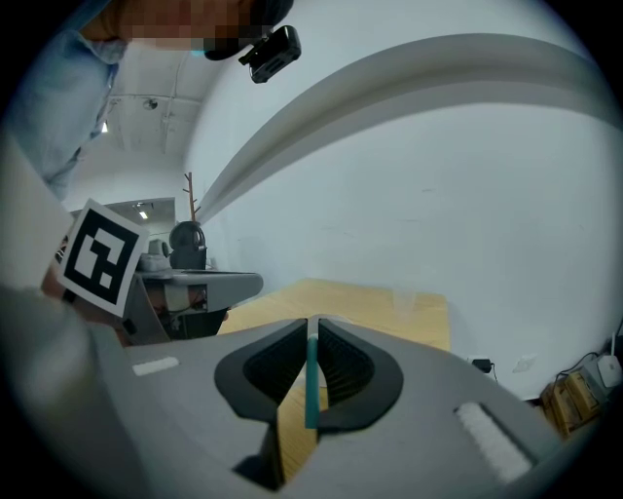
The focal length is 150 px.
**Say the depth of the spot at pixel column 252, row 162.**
The depth is 81 cm.

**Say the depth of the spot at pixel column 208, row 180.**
The depth is 105 cm.

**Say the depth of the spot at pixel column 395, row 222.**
The depth is 43 cm.

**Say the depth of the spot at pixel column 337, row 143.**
The depth is 49 cm.

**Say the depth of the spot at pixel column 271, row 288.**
The depth is 96 cm.

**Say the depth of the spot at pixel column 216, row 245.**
The depth is 160 cm.

